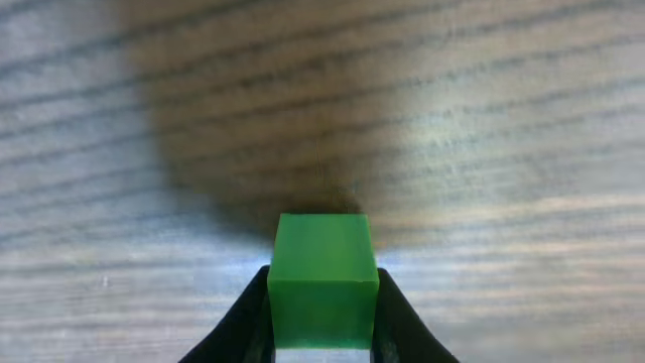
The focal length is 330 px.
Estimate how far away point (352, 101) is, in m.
0.09
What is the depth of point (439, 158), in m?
0.10
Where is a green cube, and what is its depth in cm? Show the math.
Location: (324, 275)
Edges: (268, 280), (378, 282)
Apparent size = √((378 - 268)² + (282 - 280)²) = 110 px
Physical size ≈ 2.5 cm
Depth = focal length · physical size / apparent size = 330 · 2.5 / 110 = 7.5 cm
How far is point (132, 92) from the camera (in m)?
0.09
